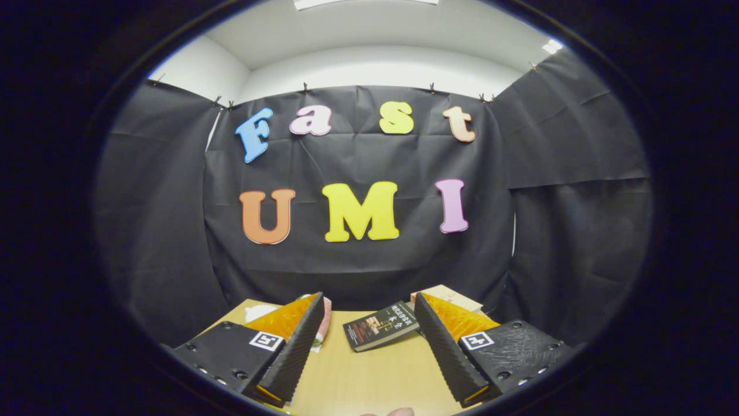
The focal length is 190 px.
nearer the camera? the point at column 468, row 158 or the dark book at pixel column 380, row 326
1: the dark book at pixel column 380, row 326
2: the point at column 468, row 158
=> 1
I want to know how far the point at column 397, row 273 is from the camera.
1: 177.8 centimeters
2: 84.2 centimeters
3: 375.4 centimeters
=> 2
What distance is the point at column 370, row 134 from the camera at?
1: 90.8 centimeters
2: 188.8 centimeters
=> 1
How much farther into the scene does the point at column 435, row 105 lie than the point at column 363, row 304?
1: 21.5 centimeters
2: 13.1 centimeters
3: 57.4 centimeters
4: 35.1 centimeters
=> 2
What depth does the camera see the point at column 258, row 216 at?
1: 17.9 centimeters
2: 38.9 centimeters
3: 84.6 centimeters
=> 3
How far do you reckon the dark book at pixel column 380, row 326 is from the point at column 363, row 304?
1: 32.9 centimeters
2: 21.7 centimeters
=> 1
